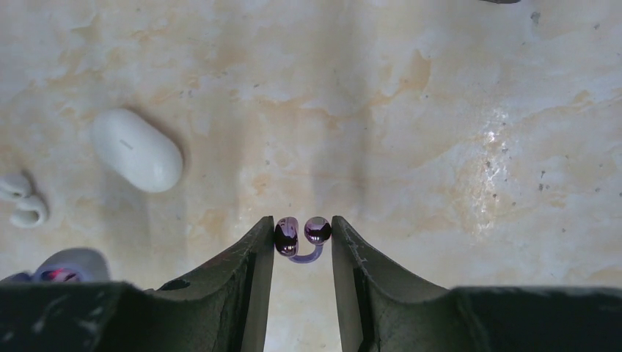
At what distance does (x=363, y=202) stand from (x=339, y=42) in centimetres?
9.2

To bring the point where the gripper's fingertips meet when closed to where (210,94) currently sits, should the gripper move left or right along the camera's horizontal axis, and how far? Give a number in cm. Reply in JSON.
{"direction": "left", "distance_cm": 6.0}

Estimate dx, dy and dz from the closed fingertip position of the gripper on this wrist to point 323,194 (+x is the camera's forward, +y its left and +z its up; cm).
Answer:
(4.8, -1.2, 1.0)

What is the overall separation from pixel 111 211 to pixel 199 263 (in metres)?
0.082

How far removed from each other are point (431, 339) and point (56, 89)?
11.47 inches

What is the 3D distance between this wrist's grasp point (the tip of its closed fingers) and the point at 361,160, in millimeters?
59

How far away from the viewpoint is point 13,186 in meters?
0.252

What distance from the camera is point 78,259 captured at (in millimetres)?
163

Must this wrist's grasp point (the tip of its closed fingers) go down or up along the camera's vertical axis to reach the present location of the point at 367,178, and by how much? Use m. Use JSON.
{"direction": "up", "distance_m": 0.020}

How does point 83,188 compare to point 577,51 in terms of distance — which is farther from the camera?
point 83,188

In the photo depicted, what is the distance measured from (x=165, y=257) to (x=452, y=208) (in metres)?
0.207

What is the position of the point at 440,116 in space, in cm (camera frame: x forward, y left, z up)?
(17.0, -6.9, 3.3)

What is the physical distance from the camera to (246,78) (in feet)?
0.630

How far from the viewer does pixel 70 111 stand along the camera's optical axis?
0.233 meters

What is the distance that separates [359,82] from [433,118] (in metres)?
0.045

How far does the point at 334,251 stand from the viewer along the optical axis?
130mm

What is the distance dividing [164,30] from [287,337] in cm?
22.5

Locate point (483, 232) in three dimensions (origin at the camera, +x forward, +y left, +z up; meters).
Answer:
(0.178, -0.097, -0.031)

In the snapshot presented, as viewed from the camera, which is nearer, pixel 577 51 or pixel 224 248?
pixel 577 51

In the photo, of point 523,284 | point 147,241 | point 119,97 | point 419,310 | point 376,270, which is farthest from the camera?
point 147,241

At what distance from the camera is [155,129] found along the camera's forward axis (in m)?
0.207

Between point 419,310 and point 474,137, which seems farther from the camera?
point 474,137

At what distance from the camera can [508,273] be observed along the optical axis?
0.180m

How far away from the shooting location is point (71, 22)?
214 mm

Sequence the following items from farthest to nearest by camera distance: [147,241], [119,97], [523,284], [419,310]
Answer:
[147,241]
[119,97]
[523,284]
[419,310]

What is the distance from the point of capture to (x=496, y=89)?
0.160 m

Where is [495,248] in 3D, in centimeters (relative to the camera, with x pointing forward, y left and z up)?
(17.8, -10.4, -4.0)
